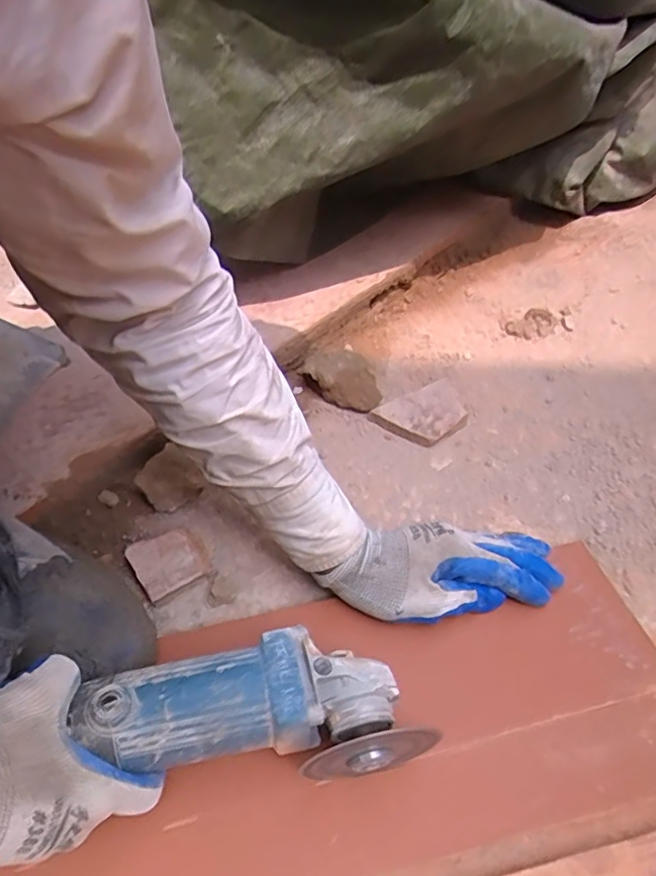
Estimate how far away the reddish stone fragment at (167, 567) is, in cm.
48.6
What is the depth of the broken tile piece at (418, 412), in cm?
62.3
